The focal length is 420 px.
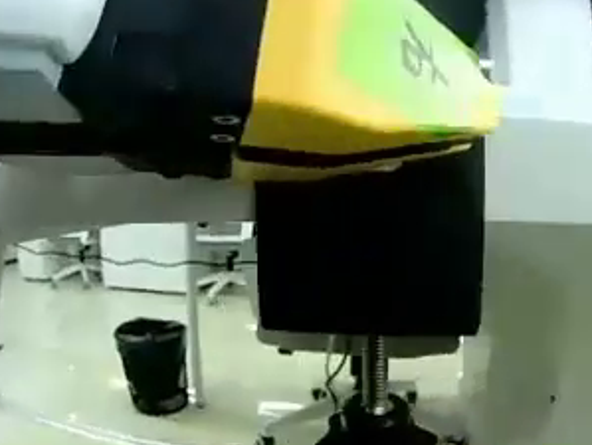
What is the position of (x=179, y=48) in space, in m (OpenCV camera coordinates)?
(-0.014, -0.020, 0.043)

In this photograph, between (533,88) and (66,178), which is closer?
(66,178)

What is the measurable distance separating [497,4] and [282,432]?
3347 mm

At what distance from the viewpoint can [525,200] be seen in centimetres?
7.8

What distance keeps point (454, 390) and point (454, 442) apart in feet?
1.101

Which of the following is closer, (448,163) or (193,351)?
(448,163)

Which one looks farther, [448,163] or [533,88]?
[533,88]

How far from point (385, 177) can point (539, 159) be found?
3.4 centimetres

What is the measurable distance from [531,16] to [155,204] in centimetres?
336.4

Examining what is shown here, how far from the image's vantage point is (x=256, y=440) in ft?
3.662

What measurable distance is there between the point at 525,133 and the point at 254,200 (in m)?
0.060

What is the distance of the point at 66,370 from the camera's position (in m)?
1.600

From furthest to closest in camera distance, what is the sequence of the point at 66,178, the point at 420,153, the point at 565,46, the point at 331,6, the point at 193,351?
the point at 565,46 > the point at 193,351 > the point at 66,178 > the point at 420,153 > the point at 331,6

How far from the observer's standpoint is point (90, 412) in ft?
4.172

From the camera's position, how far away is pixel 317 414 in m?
1.188

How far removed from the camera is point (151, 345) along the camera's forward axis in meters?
1.276

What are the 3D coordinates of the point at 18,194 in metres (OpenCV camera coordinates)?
(-0.087, -0.010, 0.110)

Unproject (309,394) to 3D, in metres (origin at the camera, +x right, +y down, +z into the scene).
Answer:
(0.036, 0.618, 1.420)

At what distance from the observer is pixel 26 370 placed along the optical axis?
1.569 metres

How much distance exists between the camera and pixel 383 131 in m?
0.052

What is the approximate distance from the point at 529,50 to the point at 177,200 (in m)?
3.232

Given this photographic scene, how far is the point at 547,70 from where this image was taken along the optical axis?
2509mm

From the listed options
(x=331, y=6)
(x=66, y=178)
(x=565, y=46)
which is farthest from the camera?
(x=565, y=46)
